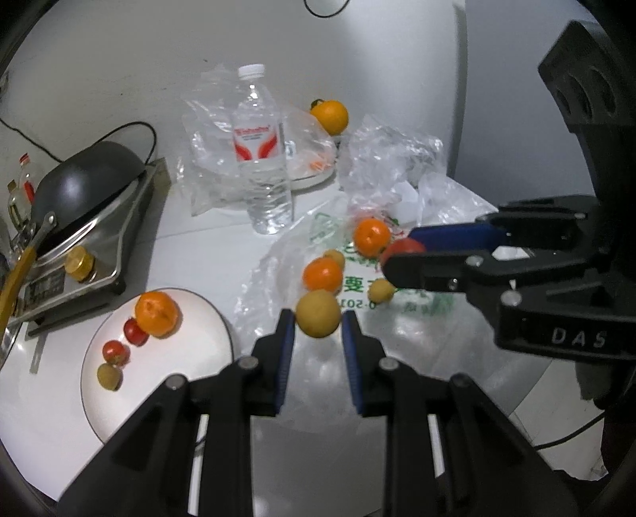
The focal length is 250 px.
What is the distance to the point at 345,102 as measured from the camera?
584mm

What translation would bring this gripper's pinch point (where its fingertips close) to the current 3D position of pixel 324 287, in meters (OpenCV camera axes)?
(0.008, -0.006, 0.098)

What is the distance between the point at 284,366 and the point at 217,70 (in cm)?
47.7

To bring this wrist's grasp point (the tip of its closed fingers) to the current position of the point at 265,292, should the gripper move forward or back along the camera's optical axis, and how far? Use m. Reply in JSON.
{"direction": "forward", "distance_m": 0.066}

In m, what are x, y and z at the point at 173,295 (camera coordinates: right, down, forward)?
(-0.146, 0.039, 0.218)

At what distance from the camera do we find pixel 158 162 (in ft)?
1.594

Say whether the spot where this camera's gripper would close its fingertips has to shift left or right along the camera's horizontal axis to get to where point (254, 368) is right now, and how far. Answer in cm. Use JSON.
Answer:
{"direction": "left", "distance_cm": 2.1}

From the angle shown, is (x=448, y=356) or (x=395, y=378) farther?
(x=448, y=356)

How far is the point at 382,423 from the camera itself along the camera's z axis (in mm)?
148

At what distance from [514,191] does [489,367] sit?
51.6 centimetres

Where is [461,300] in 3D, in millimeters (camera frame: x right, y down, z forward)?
(159, 47, 230)

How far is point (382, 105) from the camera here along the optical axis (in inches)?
24.37

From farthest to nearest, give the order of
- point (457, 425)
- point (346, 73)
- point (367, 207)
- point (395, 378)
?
point (346, 73)
point (367, 207)
point (395, 378)
point (457, 425)

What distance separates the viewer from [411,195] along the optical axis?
0.969ft

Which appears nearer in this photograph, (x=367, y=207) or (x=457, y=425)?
(x=457, y=425)

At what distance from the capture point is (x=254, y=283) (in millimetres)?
249

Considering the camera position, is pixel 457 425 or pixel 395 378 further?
pixel 395 378

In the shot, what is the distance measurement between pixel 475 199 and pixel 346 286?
0.779 ft

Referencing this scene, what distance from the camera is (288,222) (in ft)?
1.130

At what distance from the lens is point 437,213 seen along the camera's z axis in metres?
0.311

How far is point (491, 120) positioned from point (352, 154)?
462mm

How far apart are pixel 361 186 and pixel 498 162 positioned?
464 mm

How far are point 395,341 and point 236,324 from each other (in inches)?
5.93

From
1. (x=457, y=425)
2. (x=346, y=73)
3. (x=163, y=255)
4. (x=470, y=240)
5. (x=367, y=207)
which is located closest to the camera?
(x=457, y=425)

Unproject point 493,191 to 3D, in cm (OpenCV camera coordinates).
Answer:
(47.7, -17.8, 51.5)

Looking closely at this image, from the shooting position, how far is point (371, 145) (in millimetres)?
292

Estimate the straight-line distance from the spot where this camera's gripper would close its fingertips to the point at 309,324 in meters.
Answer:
0.012
